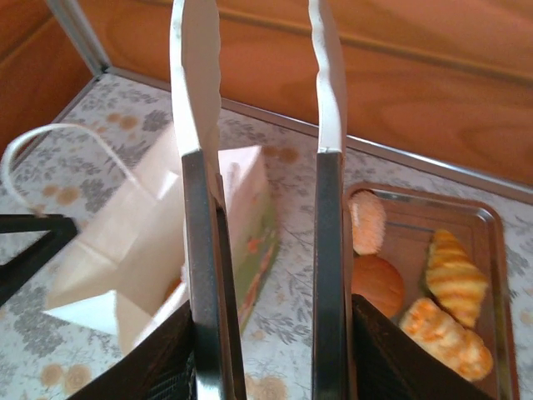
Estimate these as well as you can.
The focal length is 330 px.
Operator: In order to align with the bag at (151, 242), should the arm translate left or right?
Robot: Left
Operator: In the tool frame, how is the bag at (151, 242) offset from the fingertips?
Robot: Left by 130 millimeters, down by 126 millimeters, forward by 225 millimeters
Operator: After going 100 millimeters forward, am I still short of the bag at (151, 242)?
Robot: Yes
